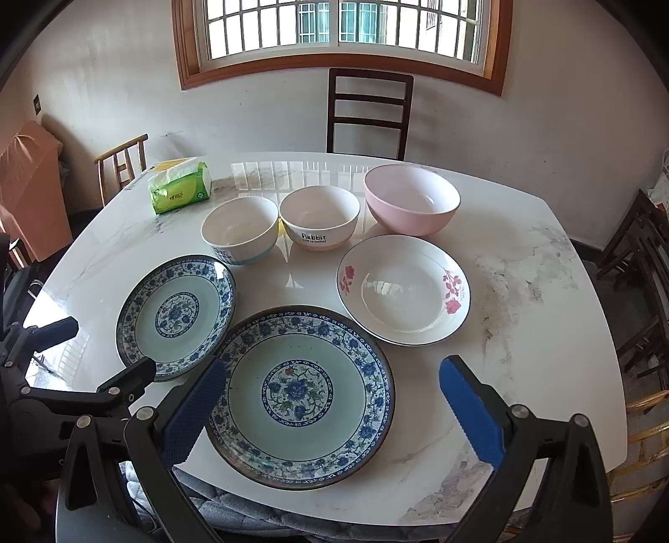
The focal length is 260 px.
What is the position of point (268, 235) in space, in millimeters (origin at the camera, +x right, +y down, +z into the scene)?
(-85, -63, 326)

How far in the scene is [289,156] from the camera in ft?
2.022

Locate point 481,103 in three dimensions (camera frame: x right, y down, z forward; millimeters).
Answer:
(676, -824, 815)

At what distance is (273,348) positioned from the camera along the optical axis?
27.8cm

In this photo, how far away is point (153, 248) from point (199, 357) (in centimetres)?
28.5

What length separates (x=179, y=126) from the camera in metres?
1.052

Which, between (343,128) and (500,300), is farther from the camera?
(343,128)

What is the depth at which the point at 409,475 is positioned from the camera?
194mm

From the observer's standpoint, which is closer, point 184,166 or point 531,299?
point 531,299

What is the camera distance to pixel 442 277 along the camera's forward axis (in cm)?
33.9

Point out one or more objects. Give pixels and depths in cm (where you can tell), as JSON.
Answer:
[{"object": "white marble table", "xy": [534, 301], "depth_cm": 32.3}, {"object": "green tissue pack", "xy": [180, 192], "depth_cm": 44.8}, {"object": "pink bowl", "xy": [412, 205]}]

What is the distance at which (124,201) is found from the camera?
53.7cm

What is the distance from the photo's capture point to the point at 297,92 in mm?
925

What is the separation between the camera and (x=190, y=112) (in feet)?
3.257

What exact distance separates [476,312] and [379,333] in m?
0.147

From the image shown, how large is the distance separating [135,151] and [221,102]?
2.057ft

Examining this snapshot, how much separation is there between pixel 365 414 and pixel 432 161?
1233 mm
